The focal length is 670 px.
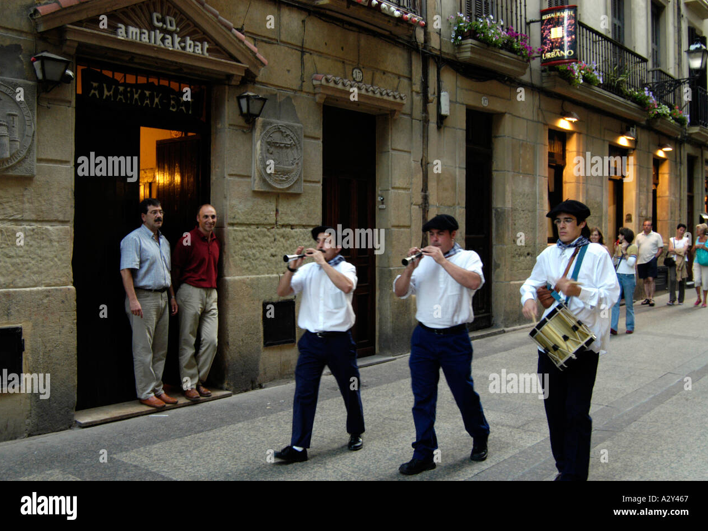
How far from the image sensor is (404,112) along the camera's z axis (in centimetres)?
963

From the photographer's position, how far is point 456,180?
420 inches

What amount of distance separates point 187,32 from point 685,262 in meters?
12.4

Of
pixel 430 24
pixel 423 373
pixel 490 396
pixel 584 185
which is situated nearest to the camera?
pixel 423 373

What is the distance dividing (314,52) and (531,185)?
590cm

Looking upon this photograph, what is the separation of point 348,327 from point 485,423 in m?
1.25

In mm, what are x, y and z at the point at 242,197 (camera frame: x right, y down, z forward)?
(-1223, -741, 7376)

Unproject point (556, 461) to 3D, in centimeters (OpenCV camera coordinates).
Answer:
(134, 130, 446)

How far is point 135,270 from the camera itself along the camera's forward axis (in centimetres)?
636

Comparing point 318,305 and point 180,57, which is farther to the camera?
point 180,57

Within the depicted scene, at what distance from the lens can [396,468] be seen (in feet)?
15.8

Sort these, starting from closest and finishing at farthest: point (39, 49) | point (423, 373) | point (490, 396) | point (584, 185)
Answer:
point (423, 373)
point (39, 49)
point (490, 396)
point (584, 185)

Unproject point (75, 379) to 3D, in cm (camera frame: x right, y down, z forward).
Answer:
(-246, 101, 595)

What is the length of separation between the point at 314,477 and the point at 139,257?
112 inches

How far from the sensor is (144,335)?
6.32 metres

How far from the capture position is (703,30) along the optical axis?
22225 mm

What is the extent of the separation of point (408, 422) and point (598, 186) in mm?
10827

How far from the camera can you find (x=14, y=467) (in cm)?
491

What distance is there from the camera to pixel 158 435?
5.71 metres

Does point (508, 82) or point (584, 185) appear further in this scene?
point (584, 185)

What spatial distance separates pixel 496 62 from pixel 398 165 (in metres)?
2.95

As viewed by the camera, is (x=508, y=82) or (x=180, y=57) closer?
(x=180, y=57)

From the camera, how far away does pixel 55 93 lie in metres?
5.81
